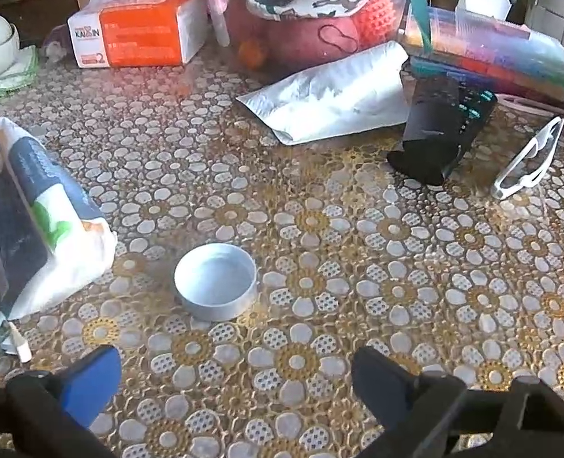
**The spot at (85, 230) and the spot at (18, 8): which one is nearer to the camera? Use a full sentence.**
Between the spot at (18, 8) and the spot at (85, 230), the nearer to the camera turns out to be the spot at (85, 230).

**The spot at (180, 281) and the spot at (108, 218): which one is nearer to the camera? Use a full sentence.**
Between the spot at (108, 218) and the spot at (180, 281), the nearer to the camera turns out to be the spot at (180, 281).

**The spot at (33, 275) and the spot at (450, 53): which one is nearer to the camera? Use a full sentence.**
Between the spot at (450, 53) and the spot at (33, 275), the nearer to the camera turns out to be the spot at (33, 275).

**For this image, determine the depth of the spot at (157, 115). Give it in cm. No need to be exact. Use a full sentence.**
Along the camera's viewing axis, the spot at (157, 115) is 33 cm out.

